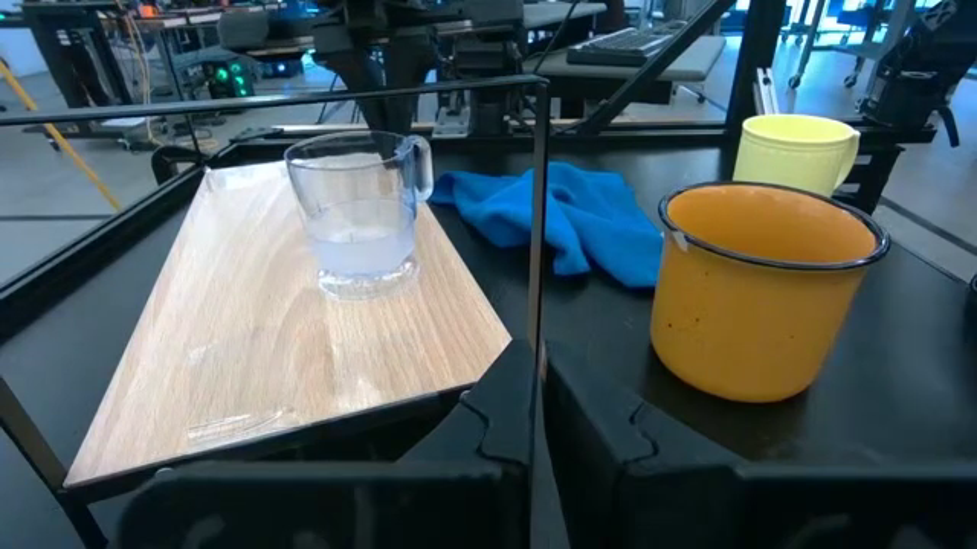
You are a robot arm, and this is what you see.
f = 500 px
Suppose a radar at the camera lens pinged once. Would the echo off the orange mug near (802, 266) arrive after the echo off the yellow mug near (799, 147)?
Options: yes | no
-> no
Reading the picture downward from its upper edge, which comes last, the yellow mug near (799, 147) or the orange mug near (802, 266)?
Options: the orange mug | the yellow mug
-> the orange mug
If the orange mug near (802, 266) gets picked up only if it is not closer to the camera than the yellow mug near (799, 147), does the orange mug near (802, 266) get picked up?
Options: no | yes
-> no
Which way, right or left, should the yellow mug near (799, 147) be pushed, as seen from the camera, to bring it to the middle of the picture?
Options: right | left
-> left
